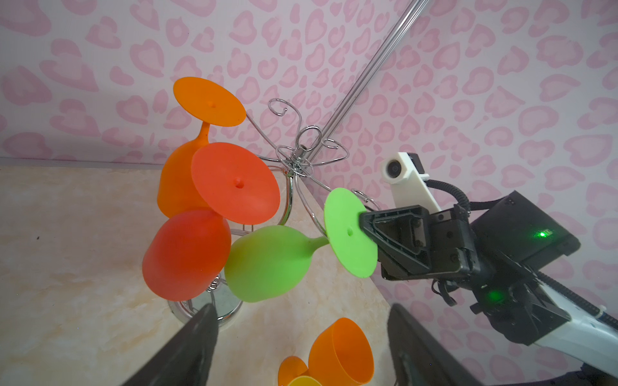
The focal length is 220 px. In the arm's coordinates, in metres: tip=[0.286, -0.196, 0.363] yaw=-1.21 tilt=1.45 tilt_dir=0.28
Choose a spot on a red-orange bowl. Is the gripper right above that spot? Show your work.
Red-orange bowl: pixel (187, 254)
Going straight down, the gripper lands: below the image
Error right in the image ≈ -0.052 m
Error up in the image ≈ 0.087 m
Image right, in the arm's axes = (cos(yaw), sin(yaw)) = (cos(-1.21), sin(-1.21)) = (0.353, -0.936)
Image up, in the arm's axes = (-sin(yaw), cos(yaw)) = (0.936, 0.353)
Move = error right · image right + error up · image up = -0.052 · (0.353, -0.936) + 0.087 · (0.936, 0.353) = (0.063, 0.079) m
New position = tip + move = (0.286, -0.196) + (0.063, 0.079) = (0.349, -0.117) m
Distance to move = √(0.063² + 0.079²) = 0.101 m
Lined up (within 0.02 m)? 0.101 ≥ 0.02, so no
